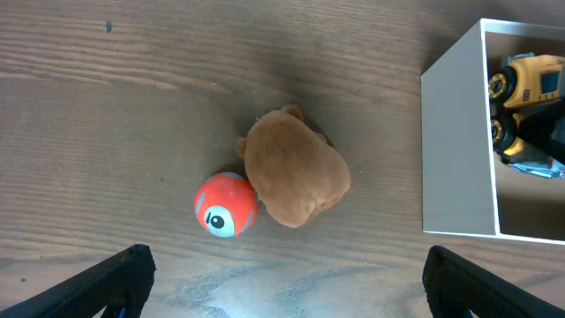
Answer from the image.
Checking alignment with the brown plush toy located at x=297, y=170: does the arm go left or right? The brown plush toy located at x=297, y=170 lies to the gripper's right.
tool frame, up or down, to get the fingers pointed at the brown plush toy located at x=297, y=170 In the end effector's frame, the vertical direction toward the brown plush toy located at x=297, y=170 is down.
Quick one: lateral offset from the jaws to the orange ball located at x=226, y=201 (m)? To be in line with the orange ball located at x=226, y=201, the fingertips should slide 0.049 m to the left.
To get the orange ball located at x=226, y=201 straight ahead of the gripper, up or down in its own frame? To aim directly at the orange ball located at x=226, y=201, the end effector must shift, in its own frame, down.
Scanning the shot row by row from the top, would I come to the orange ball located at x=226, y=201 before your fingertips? Yes.
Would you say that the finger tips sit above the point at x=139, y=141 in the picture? No.
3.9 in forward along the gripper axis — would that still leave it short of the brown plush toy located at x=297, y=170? yes
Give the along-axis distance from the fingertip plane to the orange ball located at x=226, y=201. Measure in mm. Along the gripper's pointing direction, the orange ball located at x=226, y=201 lies ahead of the fingertips by 134 mm.
